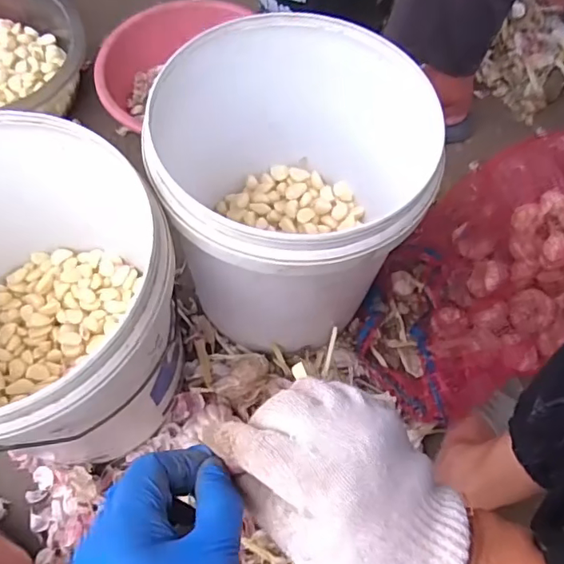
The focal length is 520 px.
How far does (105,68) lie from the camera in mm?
889

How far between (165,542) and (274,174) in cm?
62.9

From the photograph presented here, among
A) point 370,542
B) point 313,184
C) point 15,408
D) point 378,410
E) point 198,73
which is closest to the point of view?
point 370,542

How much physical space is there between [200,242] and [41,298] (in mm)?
314

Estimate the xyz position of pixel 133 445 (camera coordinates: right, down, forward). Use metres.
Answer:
(-0.200, 0.219, 0.702)

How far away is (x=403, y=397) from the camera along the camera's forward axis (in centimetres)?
75.2

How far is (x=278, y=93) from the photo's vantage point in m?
0.66

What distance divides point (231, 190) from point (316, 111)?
189mm

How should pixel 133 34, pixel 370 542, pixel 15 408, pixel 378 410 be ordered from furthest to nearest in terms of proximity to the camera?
pixel 133 34
pixel 15 408
pixel 378 410
pixel 370 542

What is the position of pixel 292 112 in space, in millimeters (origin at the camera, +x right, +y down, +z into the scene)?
(14, -224, 690)

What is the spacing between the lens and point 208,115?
2.185ft

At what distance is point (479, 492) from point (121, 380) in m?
0.41

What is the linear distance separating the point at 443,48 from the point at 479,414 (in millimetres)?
517

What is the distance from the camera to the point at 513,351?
2.440ft

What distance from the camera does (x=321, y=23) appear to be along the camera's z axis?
1.936ft

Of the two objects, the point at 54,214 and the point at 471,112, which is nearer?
the point at 54,214

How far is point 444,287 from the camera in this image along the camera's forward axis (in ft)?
2.71

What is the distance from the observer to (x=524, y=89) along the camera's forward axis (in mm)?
988

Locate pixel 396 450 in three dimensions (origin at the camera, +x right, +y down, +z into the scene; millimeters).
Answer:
(60, 89, 277)

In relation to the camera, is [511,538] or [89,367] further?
[89,367]

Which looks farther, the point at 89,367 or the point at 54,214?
the point at 54,214

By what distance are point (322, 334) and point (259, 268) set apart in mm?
252

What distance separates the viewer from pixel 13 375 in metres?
0.65
